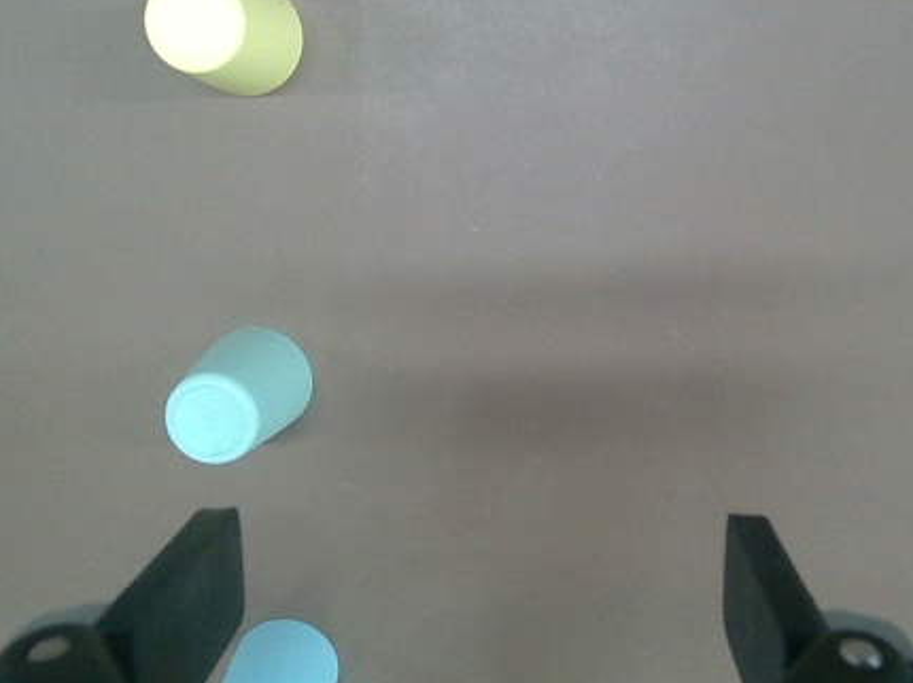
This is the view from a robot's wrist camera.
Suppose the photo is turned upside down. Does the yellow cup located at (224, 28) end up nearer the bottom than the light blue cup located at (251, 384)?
Yes
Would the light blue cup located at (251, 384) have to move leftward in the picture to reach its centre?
No
